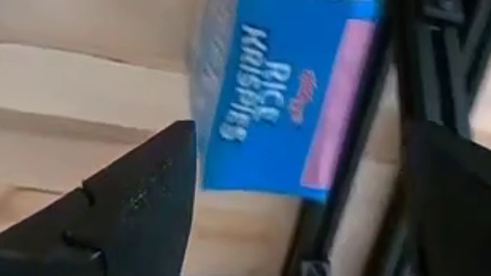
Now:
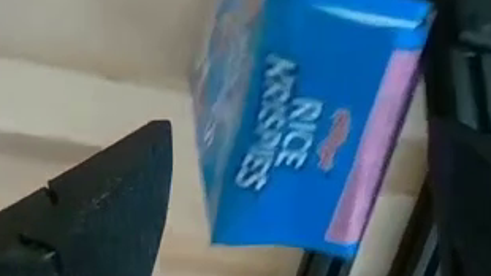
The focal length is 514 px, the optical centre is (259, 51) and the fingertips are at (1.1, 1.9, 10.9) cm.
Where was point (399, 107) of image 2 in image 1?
[360, 68]
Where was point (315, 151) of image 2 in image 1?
[288, 107]
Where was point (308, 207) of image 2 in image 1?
[283, 155]
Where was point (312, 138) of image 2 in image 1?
[285, 96]
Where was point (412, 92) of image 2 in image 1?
[375, 60]
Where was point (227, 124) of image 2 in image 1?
[214, 89]
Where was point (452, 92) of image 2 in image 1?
[417, 63]
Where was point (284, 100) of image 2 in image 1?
[258, 64]
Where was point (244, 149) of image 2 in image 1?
[226, 107]
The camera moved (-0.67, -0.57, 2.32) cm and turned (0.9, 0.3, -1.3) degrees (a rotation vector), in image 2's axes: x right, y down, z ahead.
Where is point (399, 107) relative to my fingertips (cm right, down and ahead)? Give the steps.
Same point in image 1: (360, 68)
Lens distortion: small
With the camera's turn undone = (360, 68) rotated by (-0.9, -0.3, 1.3) degrees = (357, 78)
Parallax in x = 357 - 399 = -42 px
Pixels from centre = 357 - 259 = 98 px
Depth = (focal length * move right - pixels from centre * move ahead) / parallax = (514 * (-0.67) - 98 * 2.32) / (-42) = (-344.38 - 227.36) / (-42) = -571.74 / (-42) = 13.6 cm
Right of the camera = (x - centre x) * depth / focal length = (399 - 259) * 13.6 / 514 = 3.7 cm
Down from the camera = (y - centre y) * depth / focal length = (107 - 51) * 13.6 / 514 = 1.5 cm
Offset = (right, down, depth) - fingertips = (3.7, 1.5, 13.6) - (1.1, 1.9, 10.9) = (2.6, -0.4, 2.7) cm
Would the fingertips close on that exact spot? no
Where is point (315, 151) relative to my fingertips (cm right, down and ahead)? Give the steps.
Same point in image 1: (288, 107)
Lens distortion: small
With the camera's turn undone = (288, 107) rotated by (-0.9, -0.3, 1.3) degrees = (284, 116)
Parallax in y = 116 - 151 = -35 px
Pixels from centre = 116 - 51 = 65 px
Depth = (focal length * move down - pixels from centre * move ahead) / parallax = (514 * (-0.57) - 65 * 2.32) / (-35) = (-292.98 - 150.8) / (-35) = -443.78 / (-35) = 12.7 cm
Right of the camera = (x - centre x) * depth / focal length = (315 - 259) * 12.7 / 514 = 1.4 cm
Down from the camera = (y - centre y) * depth / focal length = (151 - 51) * 12.7 / 514 = 2.5 cm
Offset = (right, down, depth) - fingertips = (1.4, 2.5, 12.7) - (1.1, 1.9, 10.9) = (0.3, 0.6, 1.8) cm
Would the fingertips close on that exact spot? maybe
